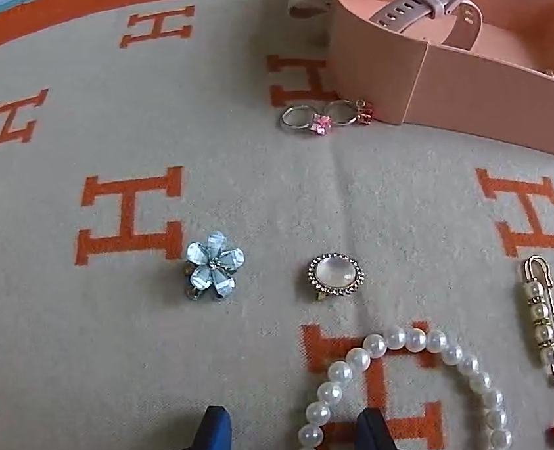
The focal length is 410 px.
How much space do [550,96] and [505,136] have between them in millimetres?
34

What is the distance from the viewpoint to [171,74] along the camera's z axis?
20.2cm

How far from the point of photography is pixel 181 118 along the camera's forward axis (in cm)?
18.3

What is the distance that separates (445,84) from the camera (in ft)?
0.511

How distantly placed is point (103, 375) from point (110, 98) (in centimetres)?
14.2

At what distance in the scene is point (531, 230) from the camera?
0.499 feet

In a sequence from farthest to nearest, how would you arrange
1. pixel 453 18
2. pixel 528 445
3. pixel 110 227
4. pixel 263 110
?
pixel 453 18 → pixel 263 110 → pixel 110 227 → pixel 528 445

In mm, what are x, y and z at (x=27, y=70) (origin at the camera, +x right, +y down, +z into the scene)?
(-164, -115, 222)

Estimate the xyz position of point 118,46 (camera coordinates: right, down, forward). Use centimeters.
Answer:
(-9.6, -11.6, 22.2)

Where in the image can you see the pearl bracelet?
(399, 433)

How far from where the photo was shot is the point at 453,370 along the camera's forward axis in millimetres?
123

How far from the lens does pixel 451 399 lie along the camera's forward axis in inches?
4.64

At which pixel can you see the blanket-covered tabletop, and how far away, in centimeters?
(41, 374), 12.4 centimeters

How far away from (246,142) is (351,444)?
0.416 ft

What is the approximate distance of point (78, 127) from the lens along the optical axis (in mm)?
186

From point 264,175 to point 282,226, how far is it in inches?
1.01

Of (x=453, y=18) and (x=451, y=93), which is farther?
(x=453, y=18)

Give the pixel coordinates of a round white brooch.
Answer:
(334, 276)

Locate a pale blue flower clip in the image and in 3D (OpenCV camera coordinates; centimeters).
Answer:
(213, 267), at (-2.1, 1.3, 13.1)

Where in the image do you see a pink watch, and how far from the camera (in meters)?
[428, 2], 0.146 meters

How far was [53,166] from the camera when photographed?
0.174 meters

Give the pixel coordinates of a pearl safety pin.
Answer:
(545, 319)
